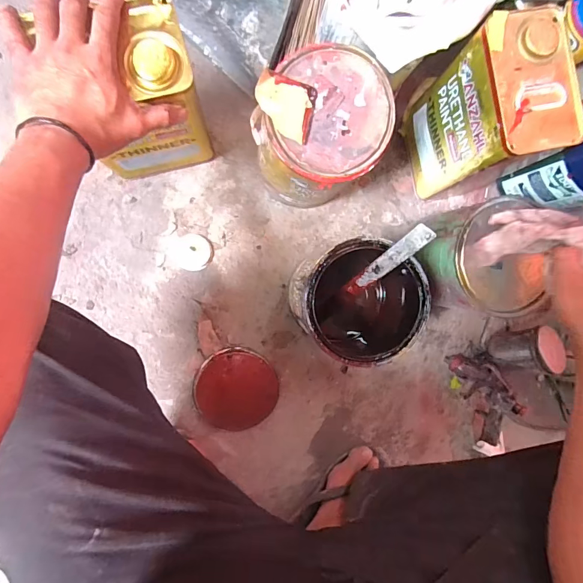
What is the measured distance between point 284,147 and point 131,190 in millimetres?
301

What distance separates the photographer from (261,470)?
662mm

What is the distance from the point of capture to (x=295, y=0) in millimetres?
554

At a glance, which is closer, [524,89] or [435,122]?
[524,89]

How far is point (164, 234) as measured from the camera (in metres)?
0.63

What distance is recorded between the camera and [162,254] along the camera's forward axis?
636mm

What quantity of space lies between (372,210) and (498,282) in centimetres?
25.1

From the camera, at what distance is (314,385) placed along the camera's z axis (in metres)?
0.68

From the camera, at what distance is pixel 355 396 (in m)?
0.69

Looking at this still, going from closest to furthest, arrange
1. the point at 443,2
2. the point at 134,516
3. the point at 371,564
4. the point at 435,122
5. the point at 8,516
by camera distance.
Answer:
1. the point at 8,516
2. the point at 134,516
3. the point at 371,564
4. the point at 443,2
5. the point at 435,122

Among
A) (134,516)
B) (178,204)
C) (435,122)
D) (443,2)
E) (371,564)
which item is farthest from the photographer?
(178,204)

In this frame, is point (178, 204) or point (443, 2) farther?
point (178, 204)

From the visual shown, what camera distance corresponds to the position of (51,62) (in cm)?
34.2

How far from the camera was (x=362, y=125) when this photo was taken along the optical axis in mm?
461

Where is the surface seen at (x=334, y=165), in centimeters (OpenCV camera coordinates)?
(5.3, -15.4, 46.7)

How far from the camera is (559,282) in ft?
1.33

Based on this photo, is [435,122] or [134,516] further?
[435,122]

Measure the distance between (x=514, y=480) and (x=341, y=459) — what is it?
31.7 cm

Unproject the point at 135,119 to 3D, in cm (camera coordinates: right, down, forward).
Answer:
(-15.6, -17.2, 38.2)

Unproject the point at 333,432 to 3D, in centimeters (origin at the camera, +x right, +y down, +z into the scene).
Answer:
(7.6, 25.4, 69.0)

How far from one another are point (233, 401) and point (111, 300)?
26.1 cm

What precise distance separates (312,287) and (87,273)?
38.2cm

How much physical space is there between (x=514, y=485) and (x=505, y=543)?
2.48 inches
